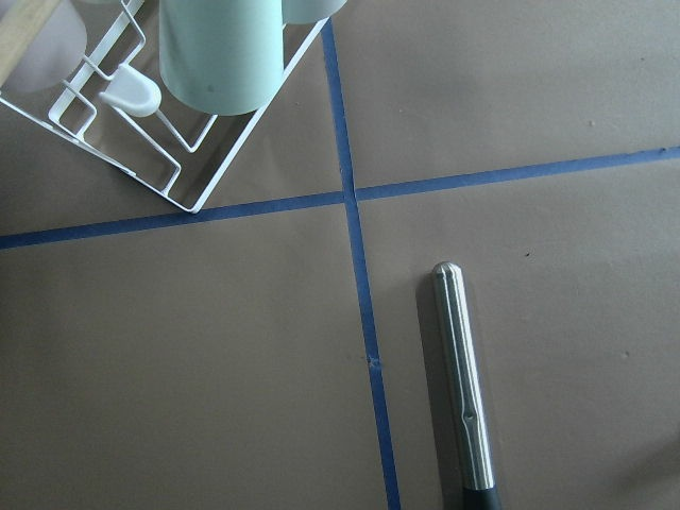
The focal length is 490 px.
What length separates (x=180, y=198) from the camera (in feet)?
1.261

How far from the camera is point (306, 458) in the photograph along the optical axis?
0.385 m

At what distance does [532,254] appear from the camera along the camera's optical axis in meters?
0.399

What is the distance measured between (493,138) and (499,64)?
6.1cm

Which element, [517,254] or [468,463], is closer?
[468,463]

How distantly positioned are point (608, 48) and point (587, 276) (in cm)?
19.0

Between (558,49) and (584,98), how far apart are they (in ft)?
0.150

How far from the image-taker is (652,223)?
40.5cm

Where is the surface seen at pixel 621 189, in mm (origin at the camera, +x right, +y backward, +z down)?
(230, -404, -56)

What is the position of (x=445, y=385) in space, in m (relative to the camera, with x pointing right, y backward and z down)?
(0.083, -0.392, 0.101)

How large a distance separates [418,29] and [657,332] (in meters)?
0.314

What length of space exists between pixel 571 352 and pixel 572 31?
26.3 cm

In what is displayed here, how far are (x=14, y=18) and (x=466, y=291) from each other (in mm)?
331

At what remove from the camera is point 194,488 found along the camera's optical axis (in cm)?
37.9

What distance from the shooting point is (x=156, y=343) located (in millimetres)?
381

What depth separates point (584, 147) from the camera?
404 millimetres

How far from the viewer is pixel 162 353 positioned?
0.381 m

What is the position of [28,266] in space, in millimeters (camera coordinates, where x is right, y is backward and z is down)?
(-239, -378, 6)

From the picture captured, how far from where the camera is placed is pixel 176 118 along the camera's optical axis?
1.262 feet
